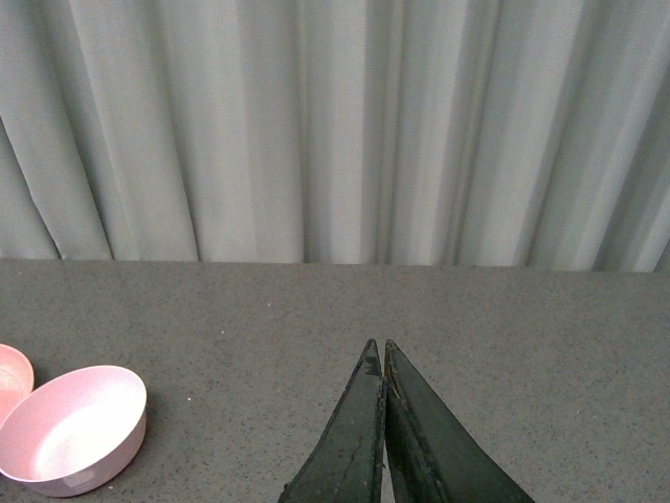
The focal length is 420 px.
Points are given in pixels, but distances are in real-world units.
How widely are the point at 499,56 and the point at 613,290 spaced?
39.0 centimetres

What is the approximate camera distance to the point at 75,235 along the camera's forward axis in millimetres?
661

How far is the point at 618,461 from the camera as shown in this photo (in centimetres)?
39.0

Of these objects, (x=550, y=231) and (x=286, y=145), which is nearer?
(x=286, y=145)

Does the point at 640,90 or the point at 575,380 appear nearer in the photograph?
the point at 575,380

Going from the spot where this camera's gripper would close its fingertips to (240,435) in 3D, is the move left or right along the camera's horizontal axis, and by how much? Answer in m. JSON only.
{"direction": "left", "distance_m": 0.102}

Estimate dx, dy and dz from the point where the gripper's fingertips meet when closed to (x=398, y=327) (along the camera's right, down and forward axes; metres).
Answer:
(0.075, 0.071, 0.452)

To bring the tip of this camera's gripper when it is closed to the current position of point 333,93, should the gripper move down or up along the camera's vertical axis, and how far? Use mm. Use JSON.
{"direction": "up", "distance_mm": 244}

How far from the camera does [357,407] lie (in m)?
0.076

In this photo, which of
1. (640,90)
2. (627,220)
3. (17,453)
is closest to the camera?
(17,453)

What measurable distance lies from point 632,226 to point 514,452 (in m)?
0.481

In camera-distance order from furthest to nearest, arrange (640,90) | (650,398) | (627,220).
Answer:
(627,220) → (640,90) → (650,398)

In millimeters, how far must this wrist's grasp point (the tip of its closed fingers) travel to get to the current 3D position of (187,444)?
373

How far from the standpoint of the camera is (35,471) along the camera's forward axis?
36.7 cm

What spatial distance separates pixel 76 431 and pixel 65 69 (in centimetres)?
46.0

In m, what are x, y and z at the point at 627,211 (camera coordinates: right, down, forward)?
(0.476, -0.074, 0.673)

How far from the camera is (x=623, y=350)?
0.521m

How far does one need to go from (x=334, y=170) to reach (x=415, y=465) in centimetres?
57.9

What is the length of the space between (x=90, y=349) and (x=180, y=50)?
39.7cm

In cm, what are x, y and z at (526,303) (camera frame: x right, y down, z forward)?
(27.7, 6.8, 60.4)

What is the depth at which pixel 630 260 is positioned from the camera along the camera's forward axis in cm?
69.3

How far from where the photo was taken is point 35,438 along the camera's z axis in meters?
0.384

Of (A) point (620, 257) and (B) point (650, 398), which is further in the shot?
(A) point (620, 257)

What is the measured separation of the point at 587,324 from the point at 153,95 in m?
0.662

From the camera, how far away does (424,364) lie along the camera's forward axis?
494 millimetres

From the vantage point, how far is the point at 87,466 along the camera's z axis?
1.090ft

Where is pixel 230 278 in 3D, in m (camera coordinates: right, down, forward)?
(-0.163, 0.034, 0.650)
